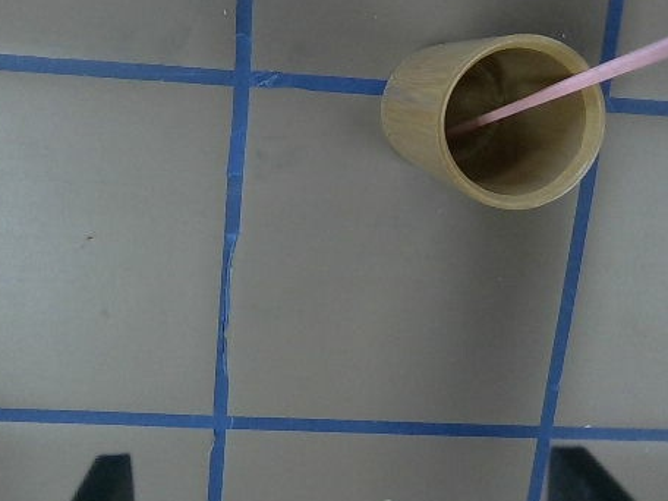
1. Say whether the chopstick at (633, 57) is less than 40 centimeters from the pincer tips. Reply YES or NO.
YES.
